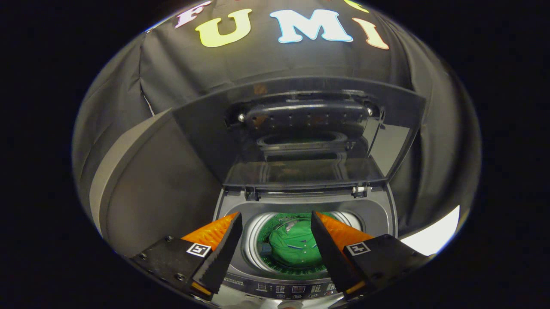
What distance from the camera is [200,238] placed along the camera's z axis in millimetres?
78

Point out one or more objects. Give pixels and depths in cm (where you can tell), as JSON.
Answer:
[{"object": "grey slanted panel", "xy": [142, 189]}, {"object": "green garment", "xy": [294, 249]}, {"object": "small top-loading washing machine", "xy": [231, 201], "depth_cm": 28.2}]

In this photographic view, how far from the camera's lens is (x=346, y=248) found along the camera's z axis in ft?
0.211

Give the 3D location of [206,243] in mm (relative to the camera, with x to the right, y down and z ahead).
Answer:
(-55, 75, 72)

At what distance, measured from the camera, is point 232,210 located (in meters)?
0.271

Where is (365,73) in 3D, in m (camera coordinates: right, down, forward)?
(0.455, -0.509, 0.473)

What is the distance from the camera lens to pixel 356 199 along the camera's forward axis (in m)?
0.235

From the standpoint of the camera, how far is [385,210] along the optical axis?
19.5 cm

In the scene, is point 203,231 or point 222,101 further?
point 222,101

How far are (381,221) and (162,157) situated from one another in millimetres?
428

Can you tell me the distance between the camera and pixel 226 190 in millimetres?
301

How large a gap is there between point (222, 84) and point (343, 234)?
79.6 cm

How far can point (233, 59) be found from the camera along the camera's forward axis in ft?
1.583

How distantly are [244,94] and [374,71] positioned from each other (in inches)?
31.21

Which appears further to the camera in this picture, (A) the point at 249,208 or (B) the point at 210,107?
(A) the point at 249,208

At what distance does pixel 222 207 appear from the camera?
0.277 metres

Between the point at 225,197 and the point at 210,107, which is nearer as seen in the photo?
the point at 210,107

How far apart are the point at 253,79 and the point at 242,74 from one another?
0.226ft
